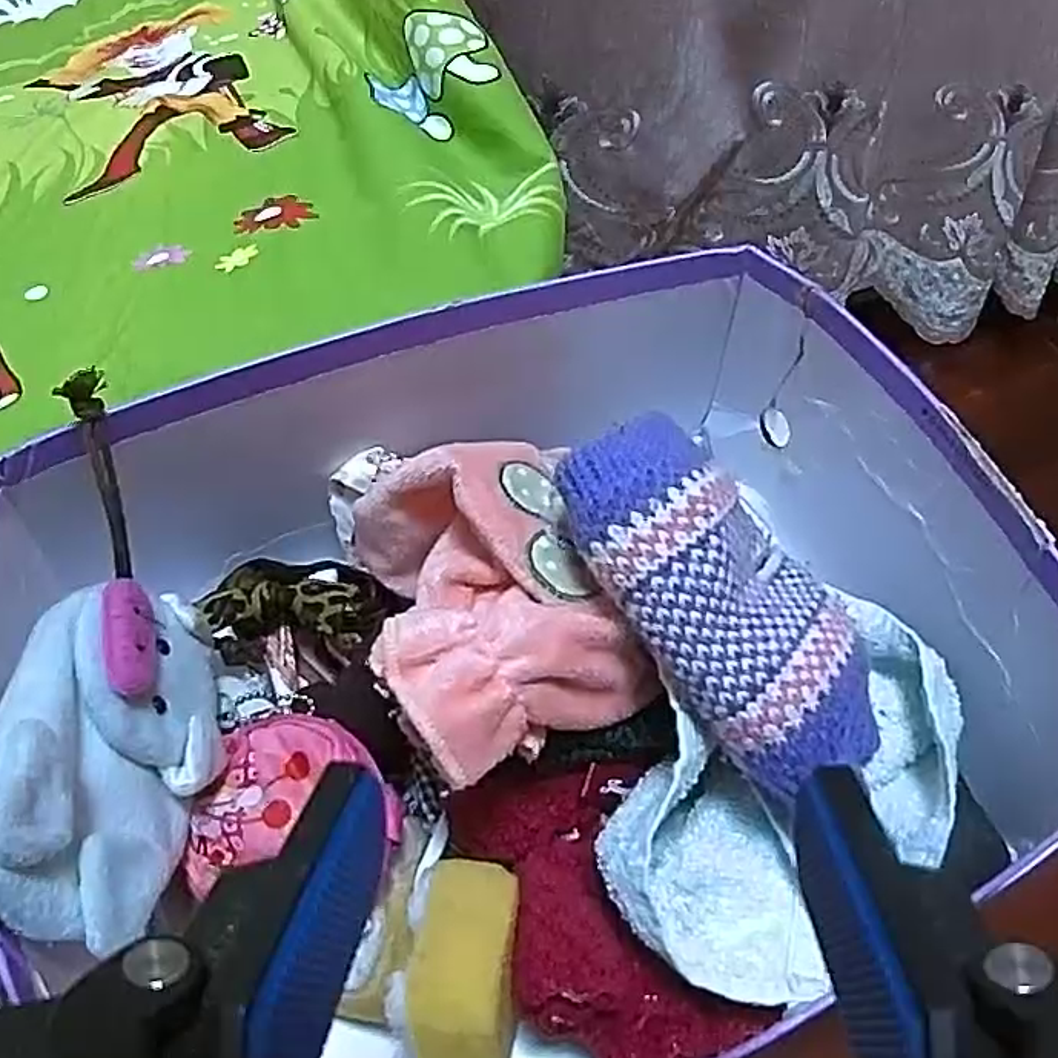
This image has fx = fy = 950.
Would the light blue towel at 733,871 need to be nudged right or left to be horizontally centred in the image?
Left
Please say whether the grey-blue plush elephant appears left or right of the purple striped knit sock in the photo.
Left
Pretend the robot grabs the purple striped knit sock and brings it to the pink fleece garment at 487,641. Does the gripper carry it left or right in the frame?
Left
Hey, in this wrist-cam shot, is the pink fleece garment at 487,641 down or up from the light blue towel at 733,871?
Up
